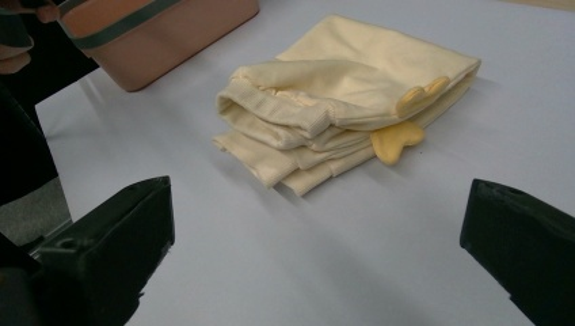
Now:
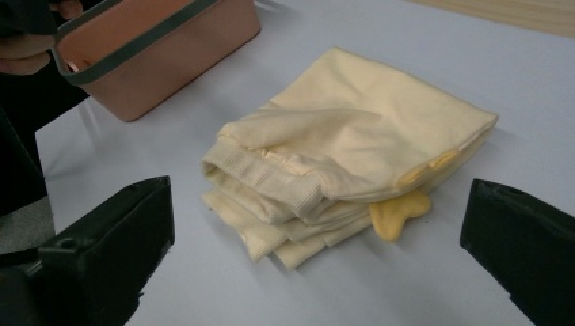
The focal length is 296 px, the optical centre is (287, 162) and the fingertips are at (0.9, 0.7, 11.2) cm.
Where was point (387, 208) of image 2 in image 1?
[386, 137]
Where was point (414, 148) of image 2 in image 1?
[408, 86]
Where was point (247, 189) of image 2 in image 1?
[259, 123]
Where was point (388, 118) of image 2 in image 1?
[383, 70]
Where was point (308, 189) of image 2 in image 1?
[317, 112]
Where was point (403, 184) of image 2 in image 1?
[401, 102]
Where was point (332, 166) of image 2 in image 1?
[337, 102]
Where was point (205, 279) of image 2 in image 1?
[217, 214]
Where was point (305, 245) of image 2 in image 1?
[312, 174]
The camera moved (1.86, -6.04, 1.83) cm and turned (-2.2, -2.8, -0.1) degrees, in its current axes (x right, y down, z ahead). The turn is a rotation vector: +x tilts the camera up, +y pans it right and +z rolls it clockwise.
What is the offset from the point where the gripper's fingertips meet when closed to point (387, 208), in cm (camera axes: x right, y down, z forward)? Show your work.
Match in image 1: (386, 137)
Lens distortion: small
Corrected for the turn = (386, 137) rotated by (2.2, 2.8, 0.1) degrees = (403, 125)
Shift in y = 125 - 208 = -83 px
Pixels from centre = 125 - 162 = -37 px
Depth = (focal length * move down - pixels from centre * move ahead) / shift = (296 * (-6.04) - (-37) * 1.83) / (-83) = (-1787.84 - (-67.71)) / (-83) = -1720.13 / (-83) = 20.7 cm
Right of the camera = (x - centre x) * depth / focal length = (387 - 287) * 20.7 / 296 = 7.0 cm
Down from the camera = (y - centre y) * depth / focal length = (208 - 162) * 20.7 / 296 = 3.2 cm
Offset = (right, down, depth) - fingertips = (7.0, 3.2, 20.7) - (0.9, 0.7, 11.2) = (6.1, 2.5, 9.5) cm
If I closed now, would that point be between the fingertips? no
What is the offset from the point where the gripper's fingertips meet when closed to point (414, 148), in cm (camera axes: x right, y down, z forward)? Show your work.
Match in image 1: (408, 86)
Lens distortion: small
Corrected for the turn = (408, 86) rotated by (2.2, 2.8, 0.1) degrees = (427, 72)
Shift in y = 72 - 148 = -76 px
Pixels from centre = 72 - 162 = -90 px
Depth = (focal length * move down - pixels from centre * move ahead) / shift = (296 * (-6.04) - (-90) * 1.83) / (-76) = (-1787.84 - (-164.7)) / (-76) = -1623.14 / (-76) = 21.4 cm
Right of the camera = (x - centre x) * depth / focal length = (414 - 287) * 21.4 / 296 = 9.2 cm
Down from the camera = (y - centre y) * depth / focal length = (148 - 162) * 21.4 / 296 = -1.0 cm
Offset = (right, down, depth) - fingertips = (9.2, -1.0, 21.4) - (0.9, 0.7, 11.2) = (8.3, -1.7, 10.2) cm
If I closed now, would that point be between the fingertips? no
